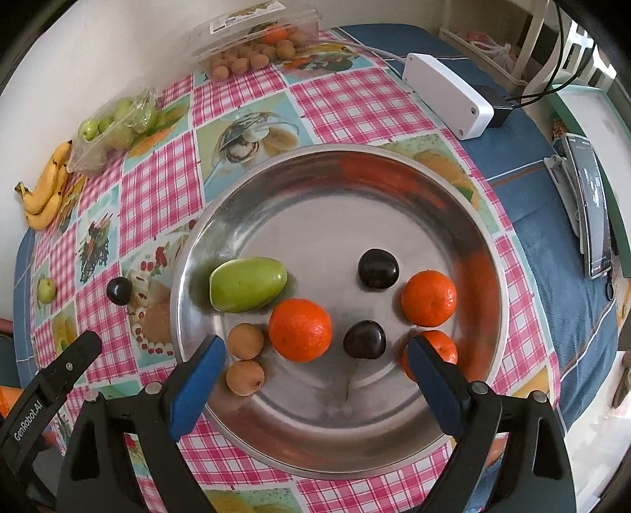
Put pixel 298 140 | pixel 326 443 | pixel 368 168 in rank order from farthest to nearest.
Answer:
1. pixel 298 140
2. pixel 368 168
3. pixel 326 443

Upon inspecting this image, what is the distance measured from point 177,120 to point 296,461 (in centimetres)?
38.3

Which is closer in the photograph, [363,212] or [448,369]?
[448,369]

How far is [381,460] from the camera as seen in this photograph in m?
0.116

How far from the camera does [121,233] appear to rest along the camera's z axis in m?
0.212

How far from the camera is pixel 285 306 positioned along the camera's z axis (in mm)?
142

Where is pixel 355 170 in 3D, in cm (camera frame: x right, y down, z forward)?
(3.1, -7.5, 16.9)

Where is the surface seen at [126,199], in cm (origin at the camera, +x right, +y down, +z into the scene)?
(-23.1, -8.8, 22.1)

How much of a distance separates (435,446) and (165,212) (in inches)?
11.85

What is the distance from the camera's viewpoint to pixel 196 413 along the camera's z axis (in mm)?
69

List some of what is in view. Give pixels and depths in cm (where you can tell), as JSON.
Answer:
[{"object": "phone", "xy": [592, 205]}, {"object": "white adapter", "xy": [450, 94], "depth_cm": 16.3}, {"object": "steel bowl", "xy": [338, 189], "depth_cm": 18.0}, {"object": "green fruit", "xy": [248, 283], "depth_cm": 14.7}]

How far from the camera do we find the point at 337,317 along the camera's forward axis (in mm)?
167

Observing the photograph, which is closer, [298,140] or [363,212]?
[363,212]

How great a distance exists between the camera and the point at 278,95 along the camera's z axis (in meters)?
0.221

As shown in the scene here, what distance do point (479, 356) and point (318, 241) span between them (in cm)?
14.4

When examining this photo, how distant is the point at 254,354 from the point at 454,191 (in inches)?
7.03

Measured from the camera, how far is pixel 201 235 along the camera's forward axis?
0.159m

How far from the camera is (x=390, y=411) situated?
146 mm
